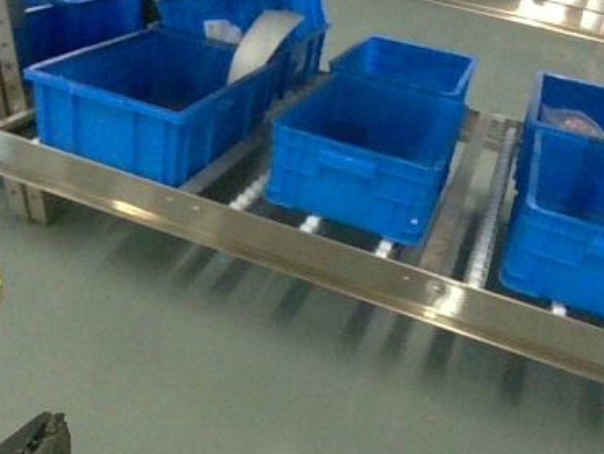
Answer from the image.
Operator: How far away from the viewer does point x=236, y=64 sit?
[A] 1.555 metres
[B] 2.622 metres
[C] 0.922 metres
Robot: [A] 1.555 metres
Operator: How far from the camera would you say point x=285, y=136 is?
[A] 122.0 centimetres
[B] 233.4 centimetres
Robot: [A] 122.0 centimetres
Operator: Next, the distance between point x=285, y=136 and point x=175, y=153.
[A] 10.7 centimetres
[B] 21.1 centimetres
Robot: [B] 21.1 centimetres
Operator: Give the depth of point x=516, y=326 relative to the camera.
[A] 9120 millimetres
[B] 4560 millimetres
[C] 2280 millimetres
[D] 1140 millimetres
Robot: [D] 1140 millimetres
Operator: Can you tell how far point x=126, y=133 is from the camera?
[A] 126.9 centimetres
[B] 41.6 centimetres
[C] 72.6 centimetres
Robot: [A] 126.9 centimetres
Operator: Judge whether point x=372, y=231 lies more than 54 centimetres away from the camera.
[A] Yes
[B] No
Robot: [A] Yes
